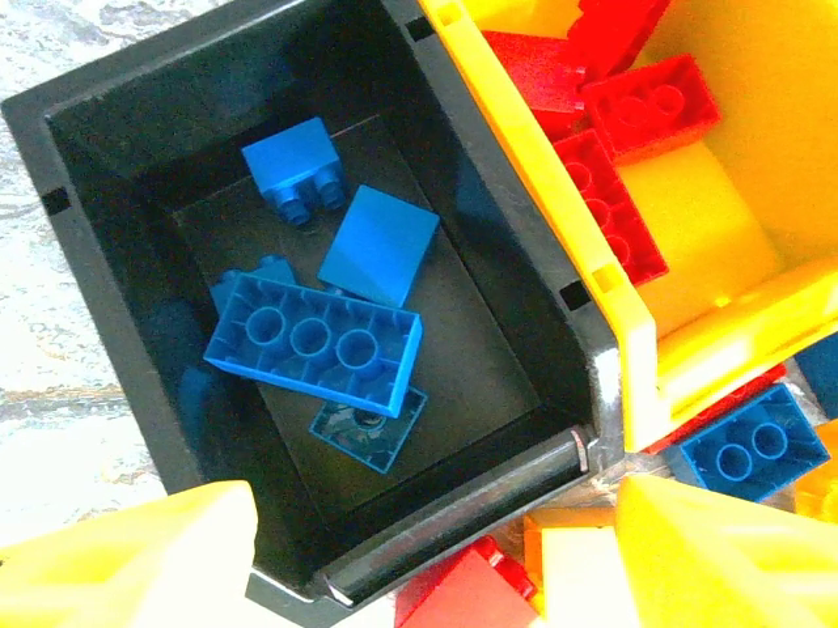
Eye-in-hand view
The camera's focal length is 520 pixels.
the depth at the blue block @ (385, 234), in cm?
18.4 cm
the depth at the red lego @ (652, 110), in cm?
20.5 cm
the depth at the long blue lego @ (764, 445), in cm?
19.3 cm
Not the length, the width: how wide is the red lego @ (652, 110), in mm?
33 mm
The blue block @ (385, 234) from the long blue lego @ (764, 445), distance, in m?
0.163 m
